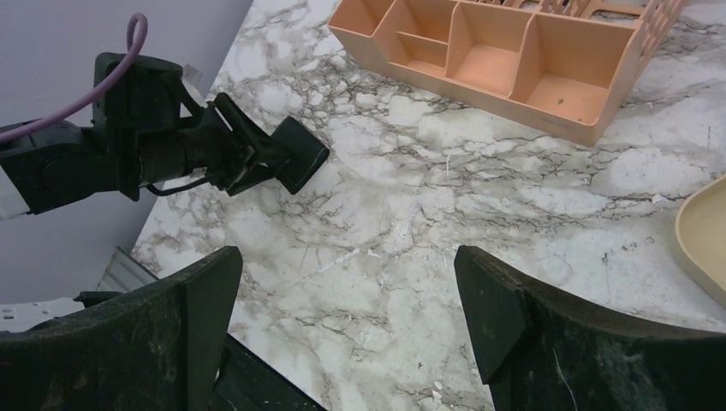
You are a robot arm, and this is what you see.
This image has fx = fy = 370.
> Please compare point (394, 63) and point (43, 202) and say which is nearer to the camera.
The nearer one is point (43, 202).
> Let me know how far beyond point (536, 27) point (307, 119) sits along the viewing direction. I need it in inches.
Approximately 8.8 inches.
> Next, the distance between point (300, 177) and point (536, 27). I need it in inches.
I'd say 12.9 inches.
